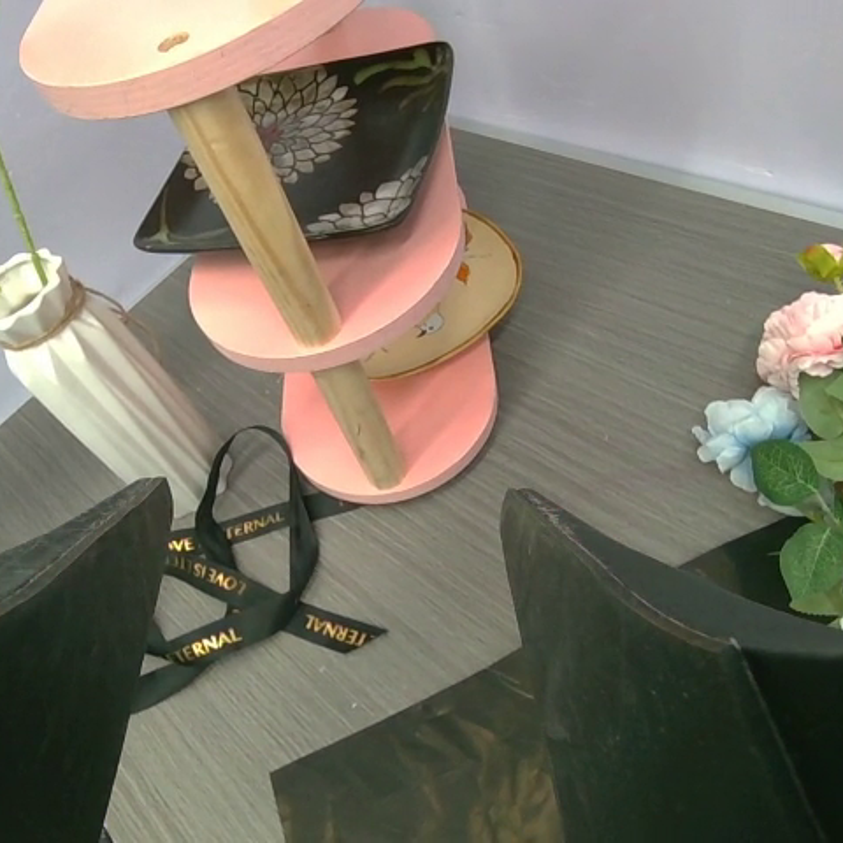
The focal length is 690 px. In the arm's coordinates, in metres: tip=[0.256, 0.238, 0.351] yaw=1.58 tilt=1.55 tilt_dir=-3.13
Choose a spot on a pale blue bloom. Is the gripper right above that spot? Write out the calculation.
Pale blue bloom: pixel (738, 425)
Where the gripper would land: (512, 791)
Error right in the image ≈ 0.179 m
Error up in the image ≈ 0.194 m
Image right, in the arm's axes = (cos(yaw), sin(yaw)) = (cos(1.58), sin(1.58)) = (-0.009, 1.000)
Image up, in the arm's axes = (-sin(yaw), cos(yaw)) = (-1.000, -0.009)
Move = error right × image right + error up × image up = 0.179 × (-0.009, 1.000) + 0.194 × (-1.000, -0.009) = (-0.196, 0.177) m
Goal = tip + move = (0.256, 0.238) + (-0.196, 0.177) = (0.060, 0.415) m
Distance to move = √((-0.196)² + 0.177²) = 0.264 m
Lined up (within 0.02 m)? 0.264 ≥ 0.02, so no
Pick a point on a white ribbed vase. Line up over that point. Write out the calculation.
White ribbed vase: pixel (93, 376)
Where the gripper would land: (512, 791)
Error right in the image ≈ -0.218 m
Error up in the image ≈ 0.227 m
Image right, in the arm's axes = (cos(yaw), sin(yaw)) = (cos(1.58), sin(1.58)) = (-0.009, 1.000)
Image up, in the arm's axes = (-sin(yaw), cos(yaw)) = (-1.000, -0.009)
Move = error right × image right + error up × image up = -0.218 × (-0.009, 1.000) + 0.227 × (-1.000, -0.009) = (-0.225, -0.220) m
Goal = tip + move = (0.256, 0.238) + (-0.225, -0.220) = (0.031, 0.018) m
Distance to move = √((-0.225)² + (-0.220)²) = 0.315 m
Already lined up (within 0.02 m)? 0.315 ≥ 0.02, so no
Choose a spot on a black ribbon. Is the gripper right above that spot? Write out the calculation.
Black ribbon: pixel (199, 554)
Where the gripper would land: (512, 791)
Error right in the image ≈ -0.219 m
Error up in the image ≈ 0.181 m
Image right, in the arm's axes = (cos(yaw), sin(yaw)) = (cos(1.58), sin(1.58)) = (-0.009, 1.000)
Image up, in the arm's axes = (-sin(yaw), cos(yaw)) = (-1.000, -0.009)
Move = error right × image right + error up × image up = -0.219 × (-0.009, 1.000) + 0.181 × (-1.000, -0.009) = (-0.179, -0.221) m
Goal = tip + move = (0.256, 0.238) + (-0.179, -0.221) = (0.077, 0.017) m
Distance to move = √((-0.179)² + (-0.221)²) = 0.284 m
Lined up (within 0.02 m)? 0.284 ≥ 0.02, so no
